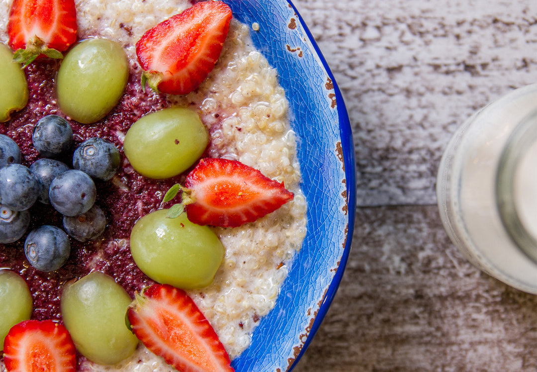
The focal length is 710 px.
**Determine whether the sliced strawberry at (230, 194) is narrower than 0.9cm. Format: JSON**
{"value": false}

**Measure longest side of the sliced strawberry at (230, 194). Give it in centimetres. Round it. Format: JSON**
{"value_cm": 3}

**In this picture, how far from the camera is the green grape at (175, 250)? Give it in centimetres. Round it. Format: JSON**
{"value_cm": 22}

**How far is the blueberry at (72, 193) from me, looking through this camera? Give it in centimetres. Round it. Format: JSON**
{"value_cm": 21}

